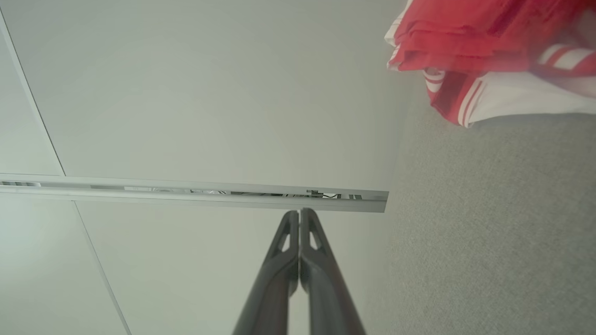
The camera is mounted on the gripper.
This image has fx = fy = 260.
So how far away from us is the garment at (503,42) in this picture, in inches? The camera is 4.6 in from the garment at (503,42).
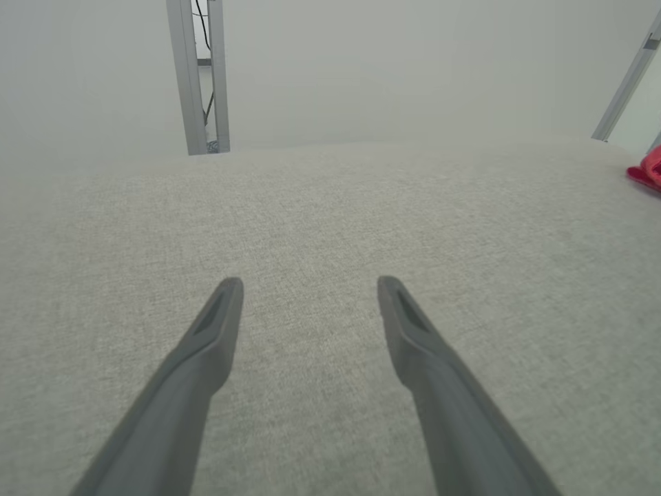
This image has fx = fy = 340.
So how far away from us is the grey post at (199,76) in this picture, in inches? The camera is 18.6 in from the grey post at (199,76).
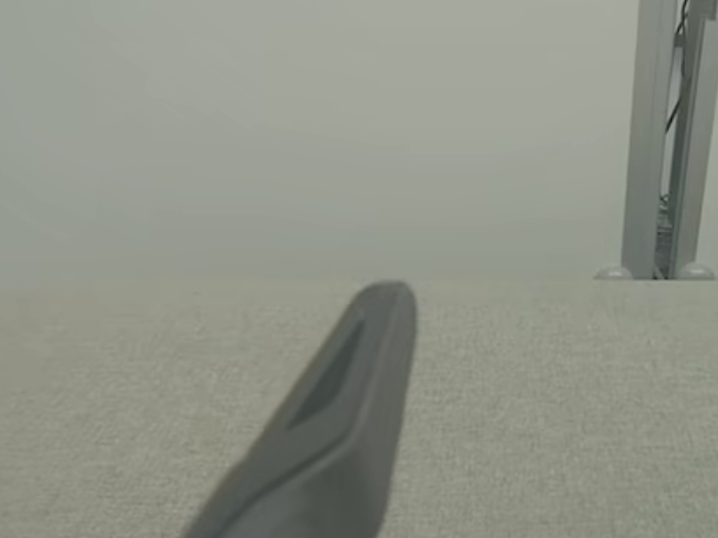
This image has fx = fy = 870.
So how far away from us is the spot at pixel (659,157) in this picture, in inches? The camera is 26.6 in from the spot at pixel (659,157).
